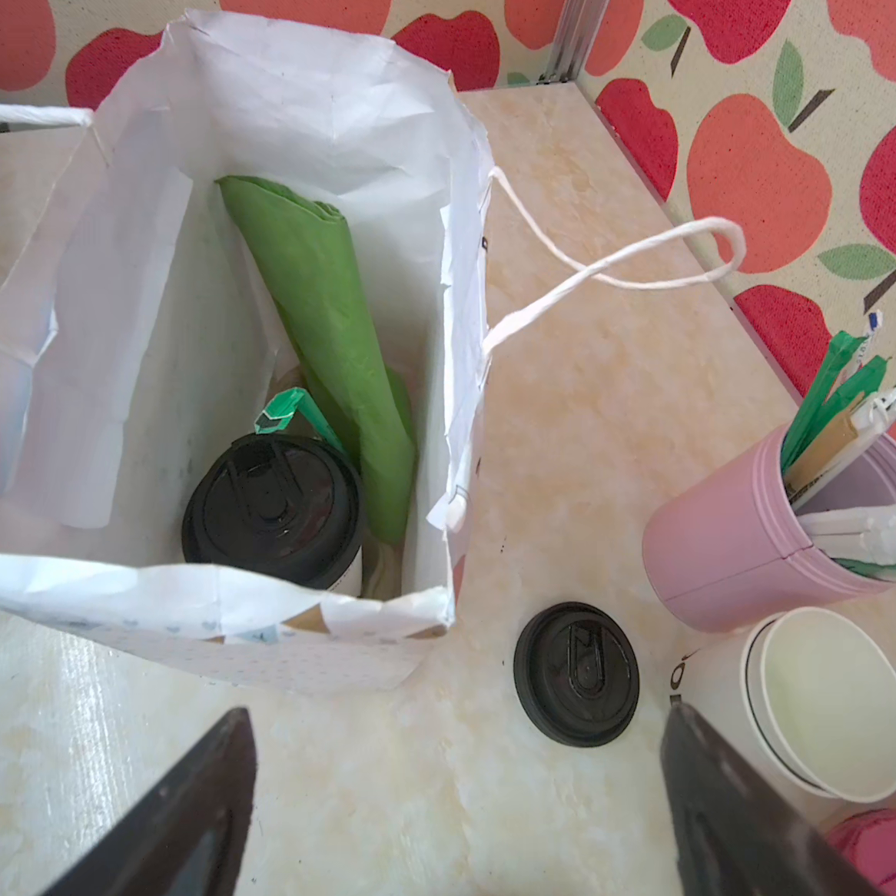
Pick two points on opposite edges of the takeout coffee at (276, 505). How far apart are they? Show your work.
True size ≈ 8.2 cm
Edges: (196, 488), (363, 524)
Size in pixels = √((363 - 196)² + (524 - 488)²) = 171 px
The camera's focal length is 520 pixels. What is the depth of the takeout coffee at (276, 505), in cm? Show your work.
Distance from the camera = focal length · true size / size in pixels = 520 · 8.2 / 171 = 24.9 cm
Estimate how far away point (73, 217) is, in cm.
16.2
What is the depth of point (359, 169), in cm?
25.3
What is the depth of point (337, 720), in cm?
34.2
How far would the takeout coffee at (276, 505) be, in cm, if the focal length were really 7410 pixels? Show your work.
Distance from the camera = focal length · true size / size in pixels = 7410 · 8.2 / 171 = 355.3 cm
